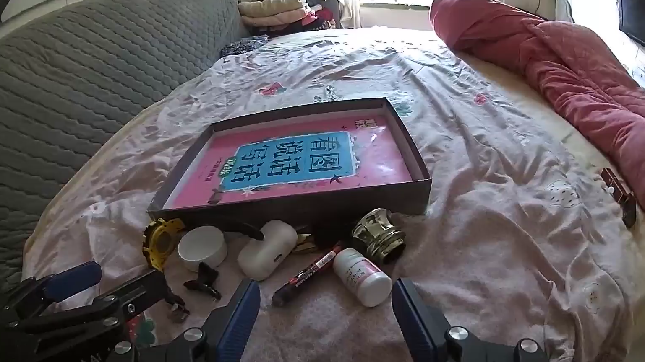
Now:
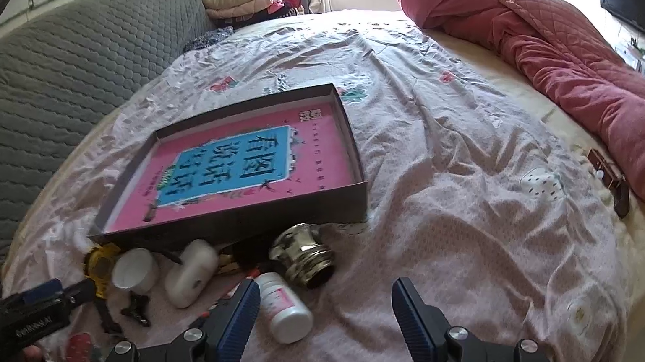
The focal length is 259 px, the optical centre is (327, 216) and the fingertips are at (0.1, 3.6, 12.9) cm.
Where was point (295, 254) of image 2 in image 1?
[376, 233]
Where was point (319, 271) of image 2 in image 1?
[394, 248]
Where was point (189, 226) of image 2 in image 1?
[260, 209]
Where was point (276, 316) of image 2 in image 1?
[364, 280]
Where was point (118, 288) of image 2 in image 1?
[184, 262]
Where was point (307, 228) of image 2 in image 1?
[385, 212]
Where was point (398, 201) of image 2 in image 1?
[450, 199]
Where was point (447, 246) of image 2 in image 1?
[490, 235]
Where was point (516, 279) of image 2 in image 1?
[542, 266]
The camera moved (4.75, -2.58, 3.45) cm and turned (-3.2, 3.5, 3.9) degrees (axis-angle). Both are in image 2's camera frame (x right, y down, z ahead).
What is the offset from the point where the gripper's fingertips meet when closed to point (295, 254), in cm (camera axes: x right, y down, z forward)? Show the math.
Same point in image 1: (376, 233)
Lens distortion: small
With the camera's turn undone = (376, 233) rotated by (3.2, -3.5, -3.9) degrees = (360, 216)
Shift in x = 360 - 295 = 65 px
Pixels from centre = 360 - 327 = 33 px
Depth = (focal length * move right - pixels from centre * move ahead) / shift = (259 * 4.75 - 33 * 3.45) / 65 = (1230.25 - 113.85) / 65 = 1116.4 / 65 = 17.2 cm
Right of the camera = (x - centre x) * depth / focal length = (295 - 327) * 17.2 / 259 = -2.1 cm
Down from the camera = (y - centre y) * depth / focal length = (254 - 216) * 17.2 / 259 = 2.5 cm
From the fingertips = (right, down, depth) - fingertips = (-2.1, 2.5, 17.2) - (0.1, 3.6, 12.9) = (-2.2, -1.1, 4.3) cm
Between the fingers? no
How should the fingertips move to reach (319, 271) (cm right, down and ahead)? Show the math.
Same point in image 1: (394, 248)
Lens distortion: small
With the camera's turn undone = (394, 248) rotated by (3.2, -3.5, -3.9) degrees = (379, 229)
Shift in x = 379 - 319 = 60 px
Pixels from centre = 379 - 327 = 52 px
Depth = (focal length * move right - pixels from centre * move ahead) / shift = (259 * 4.75 - 52 * 3.45) / 60 = (1230.25 - 179.4) / 60 = 1050.85 / 60 = 17.5 cm
Right of the camera = (x - centre x) * depth / focal length = (319 - 327) * 17.5 / 259 = -0.5 cm
Down from the camera = (y - centre y) * depth / focal length = (271 - 216) * 17.5 / 259 = 3.7 cm
From the fingertips = (right, down, depth) - fingertips = (-0.5, 3.7, 17.5) - (0.1, 3.6, 12.9) = (-0.6, 0.1, 4.6) cm
Between the fingers? no
